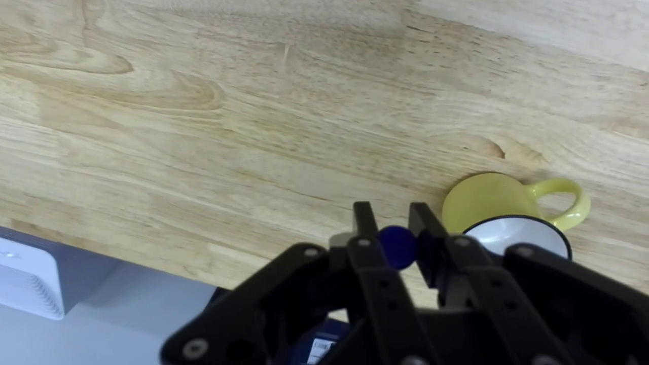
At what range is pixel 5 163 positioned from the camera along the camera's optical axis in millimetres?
446

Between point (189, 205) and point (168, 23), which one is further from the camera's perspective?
point (189, 205)

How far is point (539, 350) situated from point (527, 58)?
0.991 feet

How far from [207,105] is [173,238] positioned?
0.188 meters

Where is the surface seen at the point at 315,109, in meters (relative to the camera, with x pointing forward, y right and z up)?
(0.358, -0.011, 0.072)

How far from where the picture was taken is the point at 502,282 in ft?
0.322

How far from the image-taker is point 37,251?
0.798m

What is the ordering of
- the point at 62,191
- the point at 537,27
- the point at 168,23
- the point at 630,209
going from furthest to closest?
the point at 62,191 → the point at 630,209 → the point at 168,23 → the point at 537,27

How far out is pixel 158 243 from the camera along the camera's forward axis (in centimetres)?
47.3

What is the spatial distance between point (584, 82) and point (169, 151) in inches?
15.81

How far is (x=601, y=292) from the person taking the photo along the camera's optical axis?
0.100 m

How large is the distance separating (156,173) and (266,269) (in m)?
0.357

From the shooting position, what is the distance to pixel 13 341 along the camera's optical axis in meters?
0.905

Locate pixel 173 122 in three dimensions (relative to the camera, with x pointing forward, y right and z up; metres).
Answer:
(0.387, -0.159, 0.064)

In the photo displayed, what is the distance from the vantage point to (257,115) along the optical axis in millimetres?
370

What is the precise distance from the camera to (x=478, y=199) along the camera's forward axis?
31.6 cm

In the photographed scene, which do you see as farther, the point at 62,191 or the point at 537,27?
the point at 62,191

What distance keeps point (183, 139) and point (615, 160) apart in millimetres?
421

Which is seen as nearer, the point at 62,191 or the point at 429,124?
the point at 429,124

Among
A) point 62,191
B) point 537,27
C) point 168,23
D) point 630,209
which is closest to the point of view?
point 537,27

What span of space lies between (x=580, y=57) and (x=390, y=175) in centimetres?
18.7

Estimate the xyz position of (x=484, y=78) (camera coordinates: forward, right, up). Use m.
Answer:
(0.323, 0.137, 0.092)

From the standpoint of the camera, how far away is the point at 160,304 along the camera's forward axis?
1.071m
